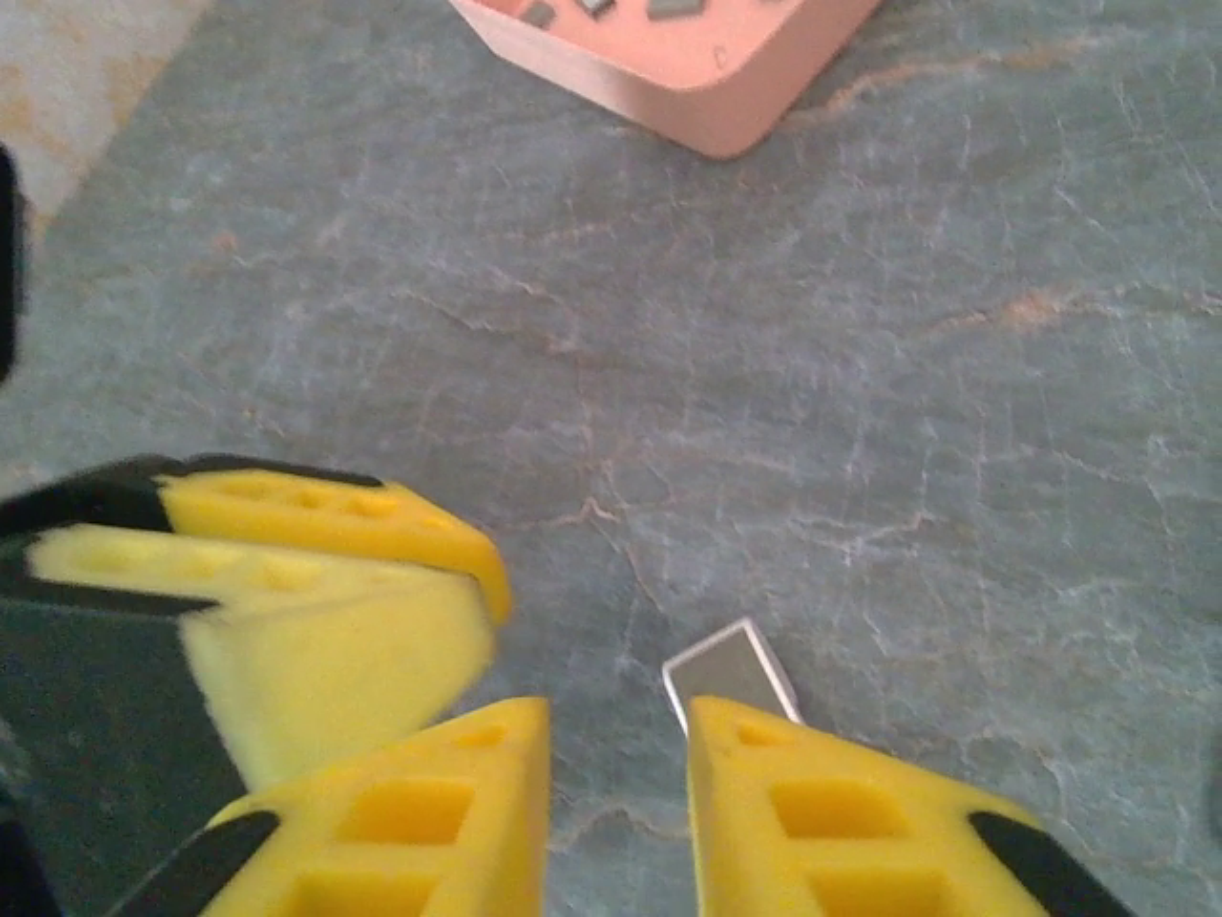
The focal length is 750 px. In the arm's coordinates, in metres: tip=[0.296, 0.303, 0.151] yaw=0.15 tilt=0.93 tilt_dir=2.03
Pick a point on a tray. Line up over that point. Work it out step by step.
Tray: at (726, 106)
Spot straight below the gripper: (801, 759)
Offset right in the picture ≈ 0.000 m
Offset up in the picture ≈ 0.209 m
Picture right, in the arm's axes = (cos(yaw), sin(yaw)) = (cos(0.15), sin(0.15)) = (0.989, 0.149)
Picture up, in the arm's axes = (-sin(yaw), cos(yaw)) = (-0.149, 0.989)
Move = offset right · picture right + offset up · picture up = 0.000 · (0.989, 0.149) + 0.209 · (-0.149, 0.989) = (-0.031, 0.207) m
Target = tip + move = (0.296, 0.303) + (-0.031, 0.207) = (0.265, 0.510) m
Distance to move = √((-0.031)² + 0.207²) = 0.209 m
Lined up already (within 0.02 m)? 0.209 ≥ 0.02, so no
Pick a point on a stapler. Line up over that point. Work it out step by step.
Stapler: at (730, 669)
Spot straight below the gripper: (801, 759)
Offset right in the picture ≈ -0.016 m
Offset up in the picture ≈ 0.025 m
Picture right, in the arm's axes = (cos(yaw), sin(yaw)) = (cos(0.15), sin(0.15)) = (0.989, 0.149)
Picture up, in the arm's axes = (-sin(yaw), cos(yaw)) = (-0.149, 0.989)
Move = offset right · picture right + offset up · picture up = -0.016 · (0.989, 0.149) + 0.025 · (-0.149, 0.989) = (-0.020, 0.022) m
Target = tip + move = (0.296, 0.303) + (-0.020, 0.022) = (0.276, 0.325) m
Distance to move = √((-0.020)² + 0.022²) = 0.030 m
Lined up already (within 0.02 m)? 0.030 ≥ 0.02, so no
